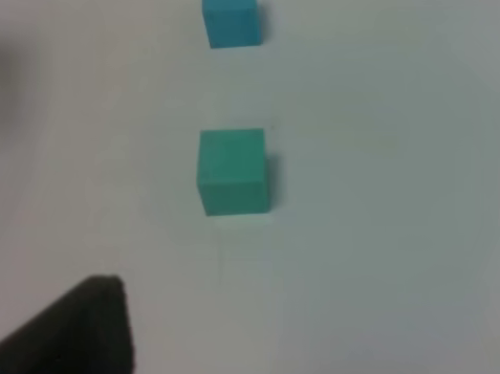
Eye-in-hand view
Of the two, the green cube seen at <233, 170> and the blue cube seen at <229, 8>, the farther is the blue cube.
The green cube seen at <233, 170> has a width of 4.3 centimetres.
